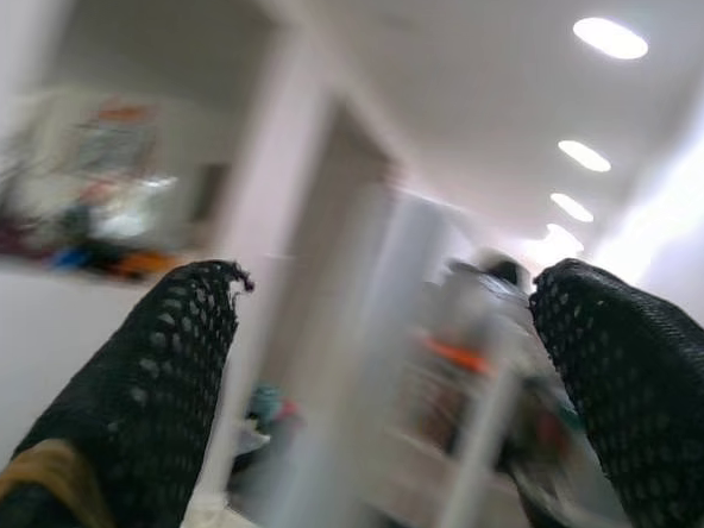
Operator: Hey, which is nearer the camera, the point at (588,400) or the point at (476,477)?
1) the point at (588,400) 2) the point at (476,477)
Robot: 1
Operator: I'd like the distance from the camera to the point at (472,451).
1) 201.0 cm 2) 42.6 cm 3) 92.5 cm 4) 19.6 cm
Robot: 3
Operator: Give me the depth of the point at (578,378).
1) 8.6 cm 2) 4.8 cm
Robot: 1
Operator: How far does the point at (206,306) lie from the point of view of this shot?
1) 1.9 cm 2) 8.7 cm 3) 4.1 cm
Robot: 2
